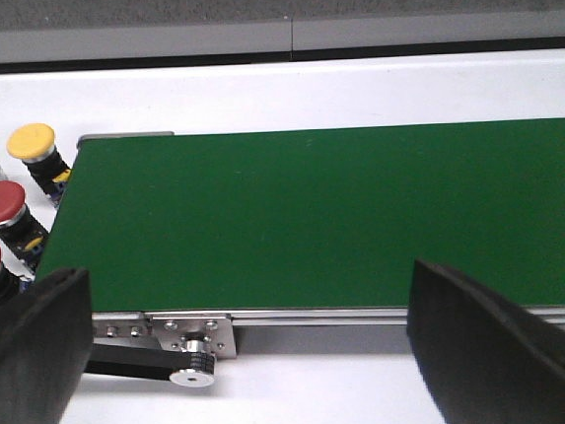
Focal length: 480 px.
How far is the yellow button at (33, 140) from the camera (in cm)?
36.0
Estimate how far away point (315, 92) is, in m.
0.505
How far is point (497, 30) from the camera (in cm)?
51.1
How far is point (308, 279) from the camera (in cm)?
29.7
